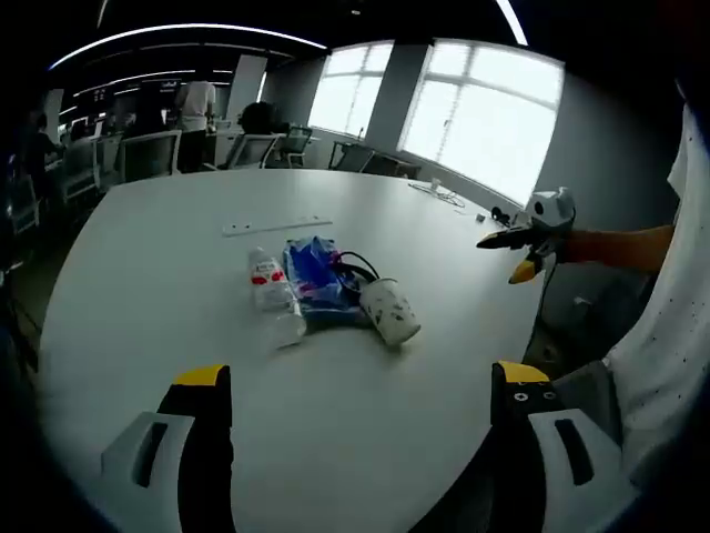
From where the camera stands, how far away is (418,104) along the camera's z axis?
244.8 centimetres

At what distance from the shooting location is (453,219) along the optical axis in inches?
42.02

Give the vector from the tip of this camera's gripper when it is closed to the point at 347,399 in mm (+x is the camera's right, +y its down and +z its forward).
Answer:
(-12, 104, 115)

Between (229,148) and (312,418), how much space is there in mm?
3062

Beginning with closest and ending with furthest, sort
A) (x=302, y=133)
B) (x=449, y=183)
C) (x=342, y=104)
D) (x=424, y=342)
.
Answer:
(x=424, y=342) → (x=449, y=183) → (x=302, y=133) → (x=342, y=104)

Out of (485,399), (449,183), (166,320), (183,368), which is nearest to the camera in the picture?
(183,368)

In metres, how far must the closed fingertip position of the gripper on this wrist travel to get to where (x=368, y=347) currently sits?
0.203

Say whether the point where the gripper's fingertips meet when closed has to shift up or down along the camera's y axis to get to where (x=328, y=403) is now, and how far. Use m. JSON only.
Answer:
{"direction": "down", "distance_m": 0.105}

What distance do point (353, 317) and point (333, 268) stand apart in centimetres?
10.5

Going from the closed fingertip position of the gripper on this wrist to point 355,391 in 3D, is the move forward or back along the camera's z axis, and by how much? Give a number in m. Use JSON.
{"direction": "forward", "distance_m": 0.126}

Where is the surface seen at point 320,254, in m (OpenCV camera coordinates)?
(-0.072, -0.018, 0.409)

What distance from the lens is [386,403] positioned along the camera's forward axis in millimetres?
244

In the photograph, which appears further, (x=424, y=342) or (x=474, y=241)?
(x=474, y=241)

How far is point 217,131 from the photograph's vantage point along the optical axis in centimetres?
226.9

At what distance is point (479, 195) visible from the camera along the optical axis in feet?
7.253

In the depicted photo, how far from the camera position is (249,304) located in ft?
1.042

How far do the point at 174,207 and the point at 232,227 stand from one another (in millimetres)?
236

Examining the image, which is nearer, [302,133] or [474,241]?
[474,241]

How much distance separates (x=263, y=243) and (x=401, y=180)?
1.388 metres

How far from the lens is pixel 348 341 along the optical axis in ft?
1.035

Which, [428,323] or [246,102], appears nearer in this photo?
[428,323]

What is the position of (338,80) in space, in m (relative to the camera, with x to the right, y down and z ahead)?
(-0.396, -3.342, 3.273)

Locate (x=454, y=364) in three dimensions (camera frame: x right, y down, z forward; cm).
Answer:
(14.5, 15.5, 32.0)

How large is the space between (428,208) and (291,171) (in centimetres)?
70.2

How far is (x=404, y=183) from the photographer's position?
5.008 ft

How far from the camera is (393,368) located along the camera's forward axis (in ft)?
0.963

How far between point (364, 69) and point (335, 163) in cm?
177.7
